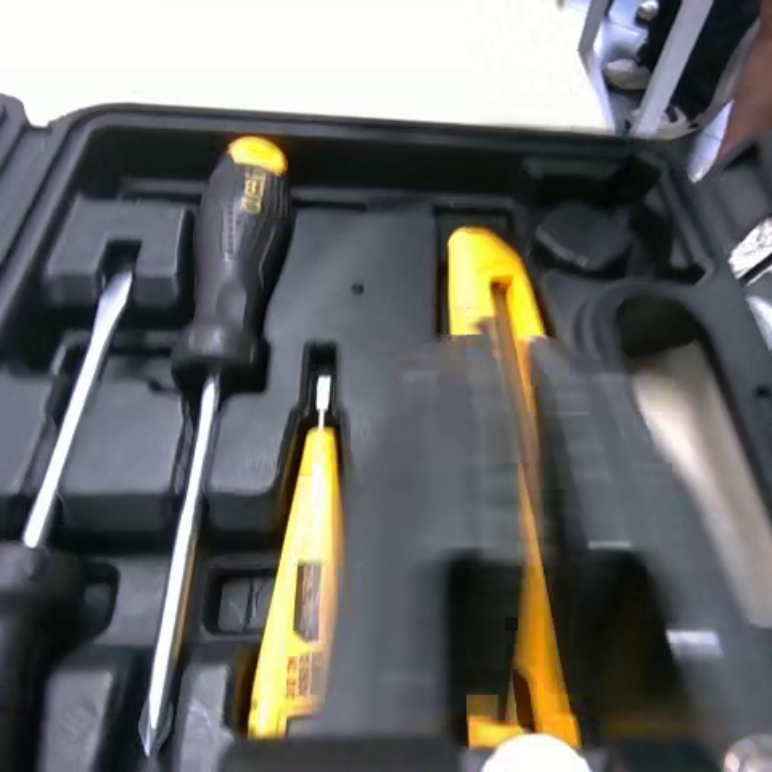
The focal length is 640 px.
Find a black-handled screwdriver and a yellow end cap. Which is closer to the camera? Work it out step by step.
Black-handled screwdriver: pixel (18, 591), depth ≈ 9.9 cm
Yellow end cap: pixel (253, 151), depth ≈ 18.7 cm
Comparison: 9.9 < 18.7
Answer: black-handled screwdriver
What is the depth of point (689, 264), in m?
0.19
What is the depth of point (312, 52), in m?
0.28
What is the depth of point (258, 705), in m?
0.10
